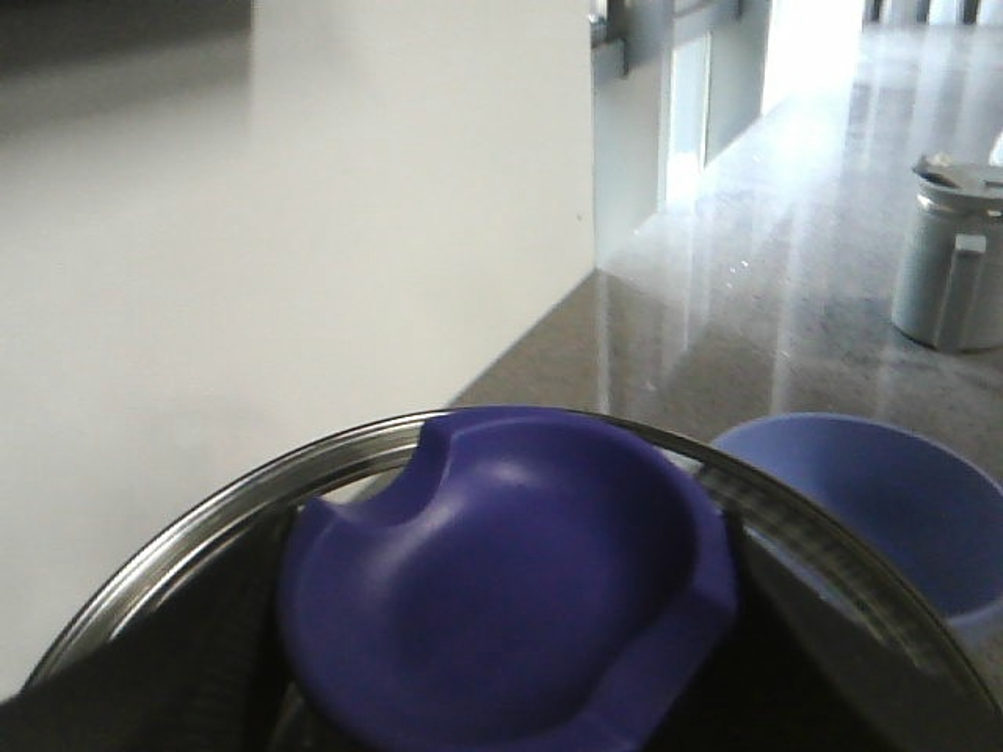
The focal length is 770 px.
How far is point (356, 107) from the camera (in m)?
0.44
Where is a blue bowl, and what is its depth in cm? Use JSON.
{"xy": [527, 596], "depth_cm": 10.1}
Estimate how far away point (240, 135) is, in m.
0.38
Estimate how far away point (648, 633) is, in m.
0.09
